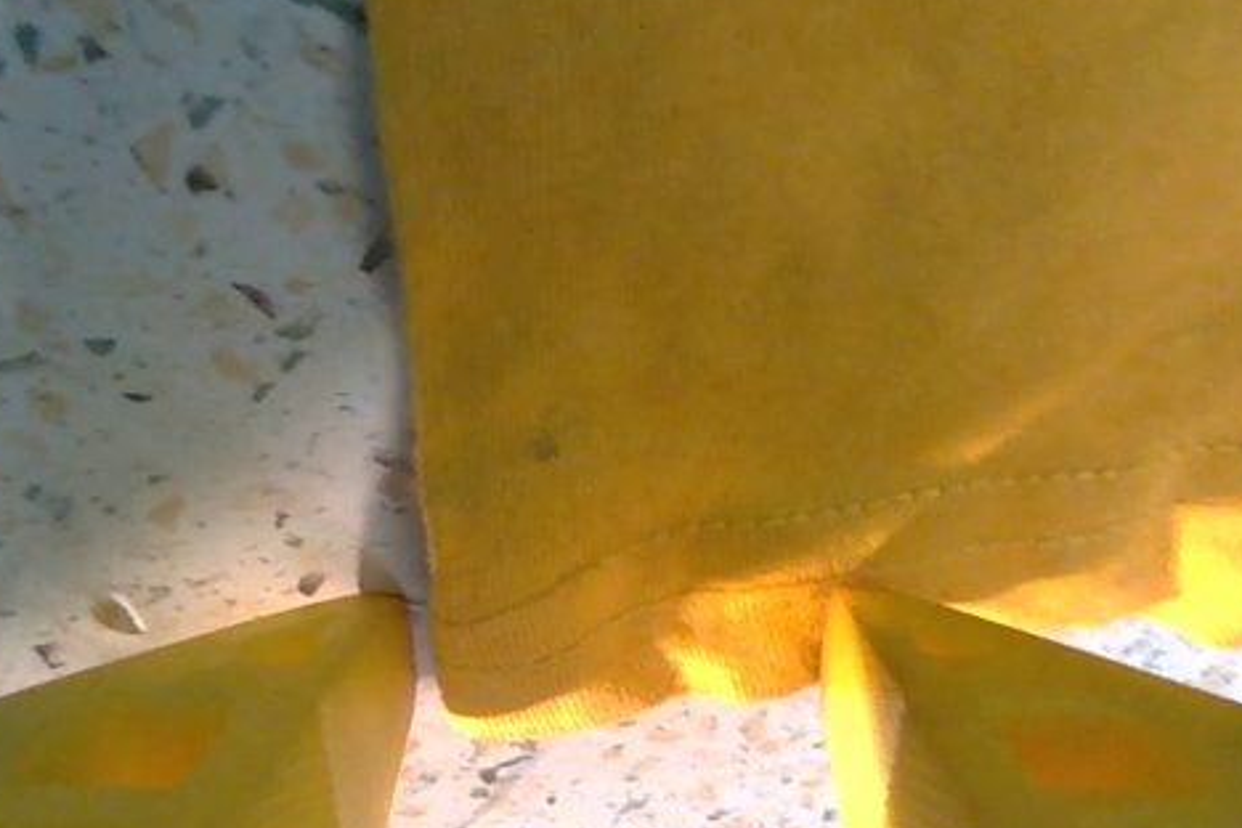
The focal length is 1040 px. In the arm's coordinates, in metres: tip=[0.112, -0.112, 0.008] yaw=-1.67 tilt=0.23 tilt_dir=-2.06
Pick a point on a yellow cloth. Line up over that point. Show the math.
Yellow cloth: at (911, 25)
Going straight down, the gripper lands at: (611, 640)
Offset right in the picture ~ 0.021 m
Offset up in the picture ~ 0.055 m
Picture right, in the arm's axes = (cos(yaw), sin(yaw)) = (cos(-1.67), sin(-1.67)) = (-0.099, -0.995)
Picture up, in the arm's axes = (-sin(yaw), cos(yaw)) = (0.995, -0.099)
Move = offset right * picture right + offset up * picture up = 0.021 * (-0.099, -0.995) + 0.055 * (0.995, -0.099) = (0.053, -0.026) m
New position = tip + move = (0.112, -0.112) + (0.053, -0.026) = (0.165, -0.138) m
Length of the move = sqrt(0.053**2 + (-0.026)**2) = 0.059 m
Lined up before moving (within 0.02 m)? 0.059 >= 0.02, so no
